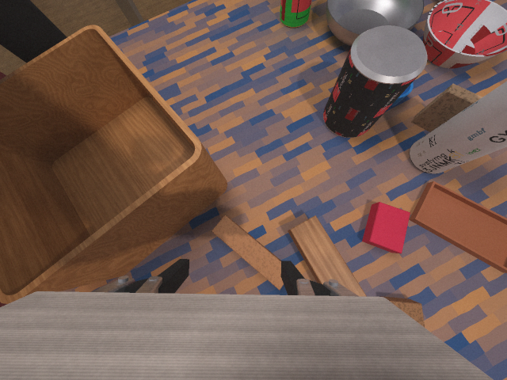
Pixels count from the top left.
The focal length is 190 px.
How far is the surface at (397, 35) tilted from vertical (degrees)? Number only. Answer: 90
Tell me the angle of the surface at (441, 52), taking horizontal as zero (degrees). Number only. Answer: 65
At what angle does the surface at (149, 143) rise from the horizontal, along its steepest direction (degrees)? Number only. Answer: 0
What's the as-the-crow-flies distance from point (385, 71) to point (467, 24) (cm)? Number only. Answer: 29.6
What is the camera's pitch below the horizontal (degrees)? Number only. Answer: 75
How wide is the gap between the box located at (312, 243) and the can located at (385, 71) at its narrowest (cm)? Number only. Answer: 13.3
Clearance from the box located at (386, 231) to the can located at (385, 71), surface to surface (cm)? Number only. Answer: 10.1
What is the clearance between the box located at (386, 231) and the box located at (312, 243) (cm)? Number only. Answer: 4.2
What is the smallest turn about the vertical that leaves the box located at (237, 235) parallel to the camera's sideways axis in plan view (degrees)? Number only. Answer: 39
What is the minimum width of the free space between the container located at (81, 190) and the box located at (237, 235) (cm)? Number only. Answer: 3.4
